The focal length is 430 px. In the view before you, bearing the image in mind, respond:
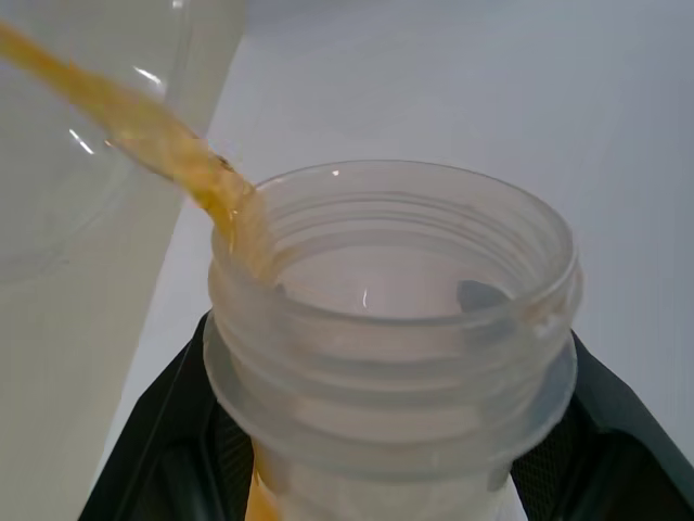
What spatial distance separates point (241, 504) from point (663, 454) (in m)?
0.064

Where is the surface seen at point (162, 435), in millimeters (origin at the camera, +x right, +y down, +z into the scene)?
(-25, 25, 60)

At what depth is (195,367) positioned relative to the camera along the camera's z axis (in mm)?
69

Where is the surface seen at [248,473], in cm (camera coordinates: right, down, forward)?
(-1.6, 3.6, 7.2)

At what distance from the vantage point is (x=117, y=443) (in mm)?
61

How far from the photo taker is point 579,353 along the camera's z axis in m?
0.073

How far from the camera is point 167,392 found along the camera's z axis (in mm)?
66

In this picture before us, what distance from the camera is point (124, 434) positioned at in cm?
6.2

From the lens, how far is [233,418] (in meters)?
0.066

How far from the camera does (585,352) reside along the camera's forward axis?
0.240ft

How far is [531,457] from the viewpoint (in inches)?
2.83

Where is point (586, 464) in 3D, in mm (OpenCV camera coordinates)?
(36, 30, 62)

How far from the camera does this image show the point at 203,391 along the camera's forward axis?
2.56 inches
